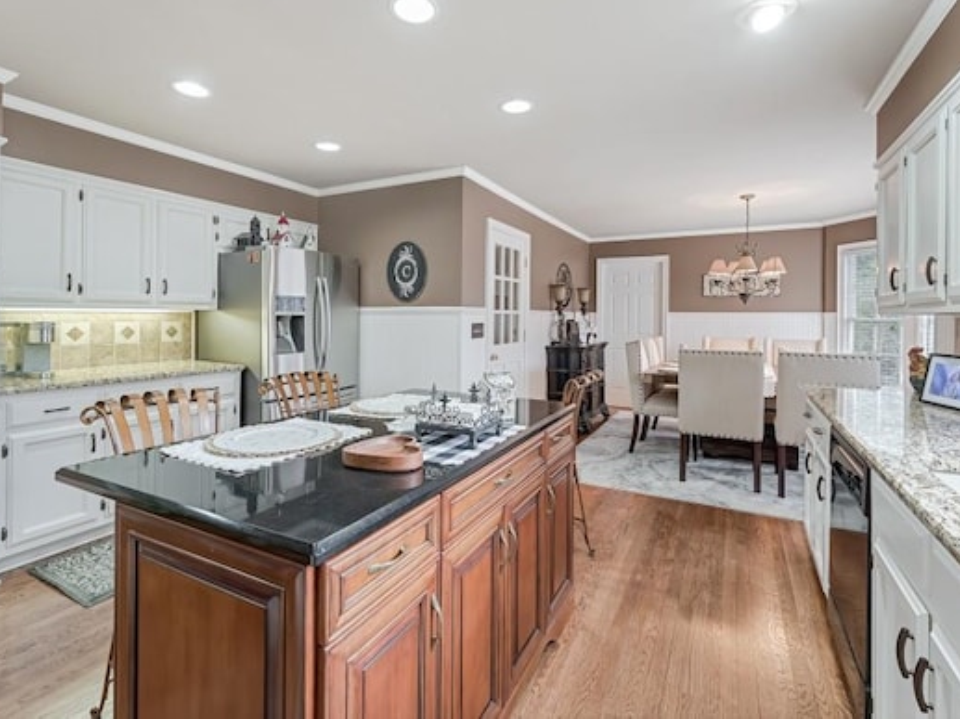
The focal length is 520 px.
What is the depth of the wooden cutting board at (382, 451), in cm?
133.0
